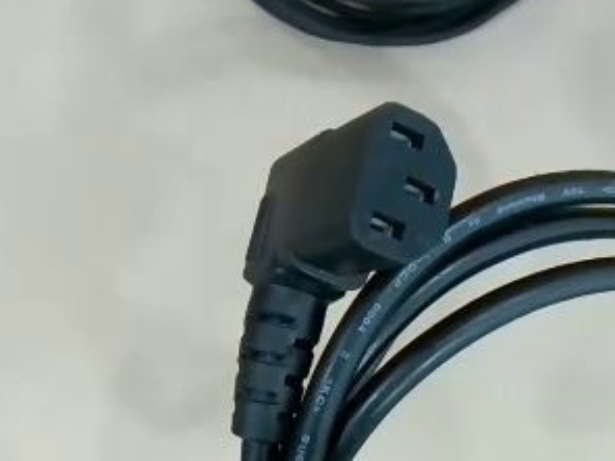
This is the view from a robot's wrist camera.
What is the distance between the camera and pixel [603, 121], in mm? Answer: Around 276 mm
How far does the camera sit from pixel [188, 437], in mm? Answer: Around 307 mm
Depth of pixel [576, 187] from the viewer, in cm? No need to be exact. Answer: Around 13 cm
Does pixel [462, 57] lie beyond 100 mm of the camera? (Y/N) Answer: Y
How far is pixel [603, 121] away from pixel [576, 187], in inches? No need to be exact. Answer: Around 6 in
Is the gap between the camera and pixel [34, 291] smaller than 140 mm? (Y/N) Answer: N
